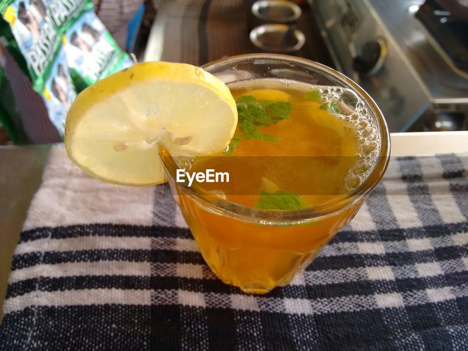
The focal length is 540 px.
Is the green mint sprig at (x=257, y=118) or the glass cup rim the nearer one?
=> The glass cup rim is nearer the lens.
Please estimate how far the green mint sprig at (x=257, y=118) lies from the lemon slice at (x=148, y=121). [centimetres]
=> Looks like 4.9 centimeters.
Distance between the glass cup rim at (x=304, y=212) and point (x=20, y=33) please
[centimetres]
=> Looks like 13.8 centimeters.
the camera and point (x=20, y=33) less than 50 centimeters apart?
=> Yes.
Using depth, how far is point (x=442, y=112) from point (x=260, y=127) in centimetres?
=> Straight line: 13.9 centimeters.
